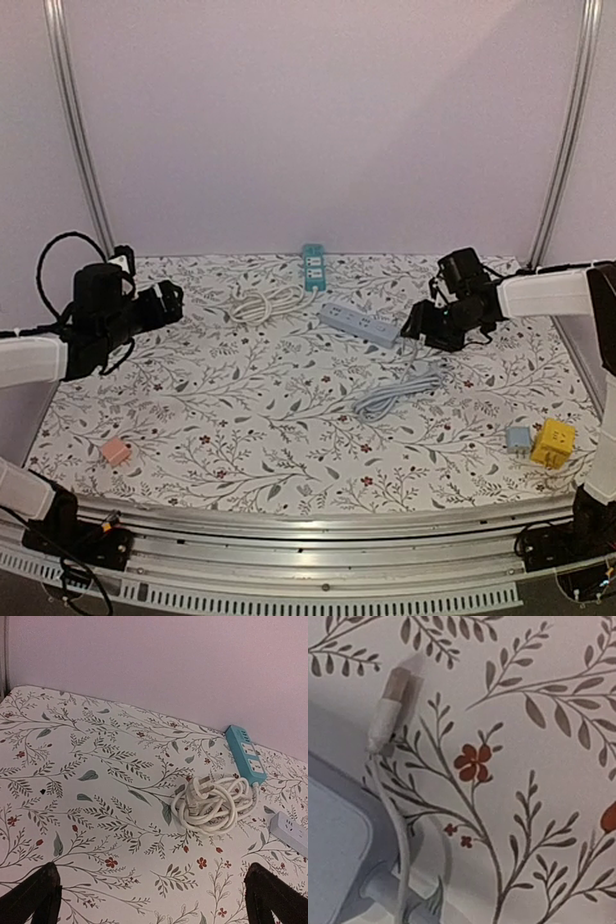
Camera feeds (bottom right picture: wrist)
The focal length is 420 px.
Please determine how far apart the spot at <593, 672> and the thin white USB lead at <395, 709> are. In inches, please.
Approximately 2.6 in

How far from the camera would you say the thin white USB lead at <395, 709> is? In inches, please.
Approximately 5.4 in

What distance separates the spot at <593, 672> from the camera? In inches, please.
Approximately 4.9 in

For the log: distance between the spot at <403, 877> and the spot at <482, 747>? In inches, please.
Approximately 1.9 in

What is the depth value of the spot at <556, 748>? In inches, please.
Approximately 5.0 in

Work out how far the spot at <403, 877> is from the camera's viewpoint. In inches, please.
Approximately 4.9 in

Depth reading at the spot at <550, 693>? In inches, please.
Approximately 5.1 in

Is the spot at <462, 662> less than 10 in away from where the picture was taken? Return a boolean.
True

